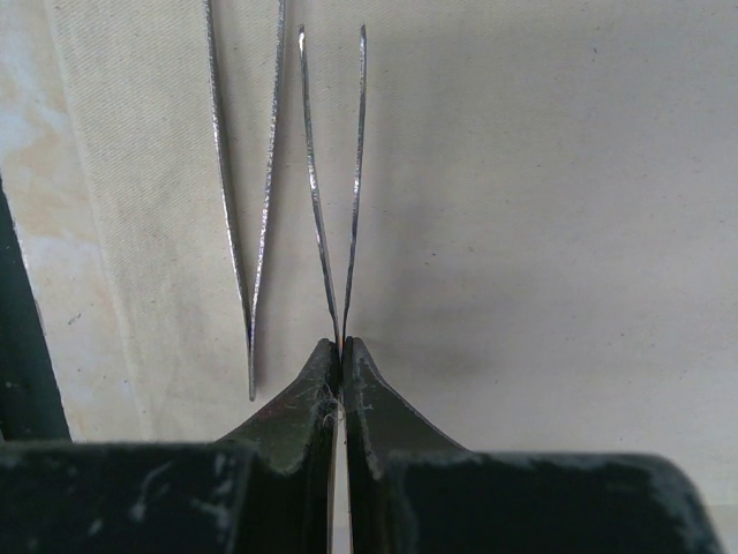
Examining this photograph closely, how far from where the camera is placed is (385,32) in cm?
13.0

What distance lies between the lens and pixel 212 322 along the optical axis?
157mm

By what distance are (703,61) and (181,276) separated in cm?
16.0

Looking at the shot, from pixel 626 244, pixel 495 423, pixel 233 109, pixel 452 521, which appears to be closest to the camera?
pixel 452 521

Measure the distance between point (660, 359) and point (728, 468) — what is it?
6.1cm

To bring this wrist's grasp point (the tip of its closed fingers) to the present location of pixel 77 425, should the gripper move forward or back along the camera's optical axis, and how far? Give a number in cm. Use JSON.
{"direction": "forward", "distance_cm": 2.0}

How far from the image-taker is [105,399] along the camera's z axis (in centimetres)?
16.6

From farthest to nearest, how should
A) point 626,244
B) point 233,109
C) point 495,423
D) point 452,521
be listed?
point 495,423 > point 626,244 > point 233,109 > point 452,521

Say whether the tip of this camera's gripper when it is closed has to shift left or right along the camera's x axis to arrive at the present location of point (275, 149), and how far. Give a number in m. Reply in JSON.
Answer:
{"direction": "left", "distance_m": 0.018}

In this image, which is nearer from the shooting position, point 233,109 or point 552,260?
point 233,109

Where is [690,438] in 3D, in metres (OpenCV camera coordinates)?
(0.118, 0.059, 0.184)

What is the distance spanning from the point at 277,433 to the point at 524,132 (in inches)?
4.22

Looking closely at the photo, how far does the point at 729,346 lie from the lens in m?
0.171

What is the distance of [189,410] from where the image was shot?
0.168 meters

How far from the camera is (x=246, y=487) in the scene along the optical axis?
0.112ft

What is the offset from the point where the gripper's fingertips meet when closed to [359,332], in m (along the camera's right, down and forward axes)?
(0.005, -0.004, 0.011)

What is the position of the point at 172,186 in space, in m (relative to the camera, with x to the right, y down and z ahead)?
(-0.056, -0.026, 0.141)

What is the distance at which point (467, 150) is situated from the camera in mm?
142

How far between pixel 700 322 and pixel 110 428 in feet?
0.669

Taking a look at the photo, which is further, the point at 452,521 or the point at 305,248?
the point at 305,248

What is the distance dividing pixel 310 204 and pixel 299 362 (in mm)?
53

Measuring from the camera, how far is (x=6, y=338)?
159 millimetres

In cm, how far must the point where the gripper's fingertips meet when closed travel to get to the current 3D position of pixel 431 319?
3.2

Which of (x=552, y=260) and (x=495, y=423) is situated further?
(x=495, y=423)

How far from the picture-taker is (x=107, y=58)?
128mm

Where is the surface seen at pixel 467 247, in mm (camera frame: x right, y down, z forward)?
(30, -9, 153)

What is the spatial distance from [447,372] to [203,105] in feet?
0.365
